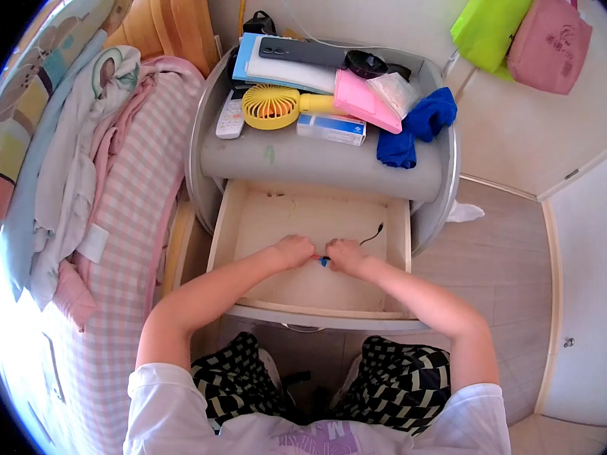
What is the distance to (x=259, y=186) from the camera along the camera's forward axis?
607mm

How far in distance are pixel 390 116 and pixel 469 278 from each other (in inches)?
28.69

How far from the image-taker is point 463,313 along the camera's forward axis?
261 mm

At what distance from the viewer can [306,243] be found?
490mm

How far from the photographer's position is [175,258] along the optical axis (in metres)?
0.454

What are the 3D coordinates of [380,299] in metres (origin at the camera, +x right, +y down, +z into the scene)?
(0.182, 0.172, 0.522)

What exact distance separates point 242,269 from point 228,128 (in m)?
0.240

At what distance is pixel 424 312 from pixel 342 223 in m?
0.319

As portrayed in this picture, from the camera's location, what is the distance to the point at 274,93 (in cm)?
34.1

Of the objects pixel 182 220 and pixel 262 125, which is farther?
pixel 182 220

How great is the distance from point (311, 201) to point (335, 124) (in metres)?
0.263

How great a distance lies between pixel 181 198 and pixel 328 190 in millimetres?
370

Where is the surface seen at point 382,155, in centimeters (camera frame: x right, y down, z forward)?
(12.9, -11.9, 35.8)

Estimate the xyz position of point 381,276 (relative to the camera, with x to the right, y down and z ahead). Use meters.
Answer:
(0.138, 0.087, 0.395)

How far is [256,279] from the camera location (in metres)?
0.372

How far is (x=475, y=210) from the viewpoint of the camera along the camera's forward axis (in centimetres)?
67.1

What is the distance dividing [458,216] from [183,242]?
0.847 meters

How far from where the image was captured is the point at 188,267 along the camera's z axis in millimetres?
468

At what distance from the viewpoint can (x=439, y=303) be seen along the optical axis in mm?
296
